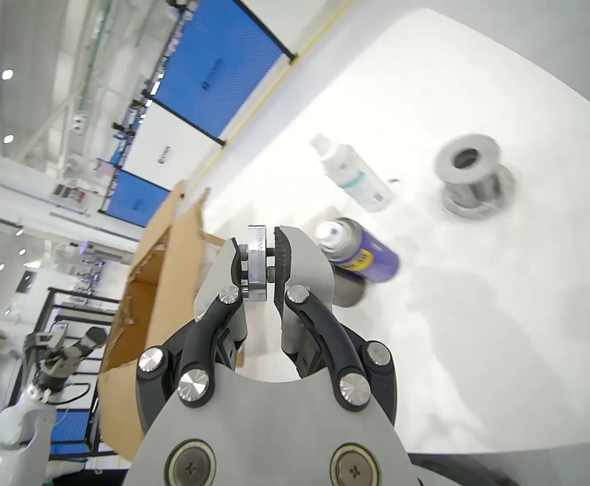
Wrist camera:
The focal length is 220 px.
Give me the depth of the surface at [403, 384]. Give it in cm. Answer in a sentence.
It's 20.5 cm away.

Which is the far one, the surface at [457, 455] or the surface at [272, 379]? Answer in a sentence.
The surface at [272, 379] is farther.

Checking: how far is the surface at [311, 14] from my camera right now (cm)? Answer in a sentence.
Its depth is about 212.7 cm.

